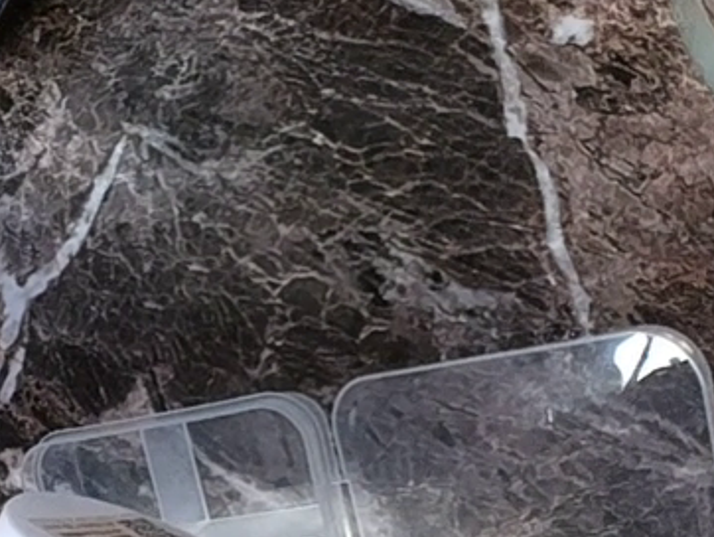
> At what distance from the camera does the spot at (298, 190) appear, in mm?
Roughly 136 mm.
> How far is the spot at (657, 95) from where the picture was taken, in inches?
I'd say 4.9 in.
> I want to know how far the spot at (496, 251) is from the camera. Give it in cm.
Estimated at 13.0 cm.
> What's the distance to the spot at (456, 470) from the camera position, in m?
About 0.129 m.
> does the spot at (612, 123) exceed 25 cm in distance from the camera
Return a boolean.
False
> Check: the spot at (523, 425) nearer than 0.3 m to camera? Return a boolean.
True
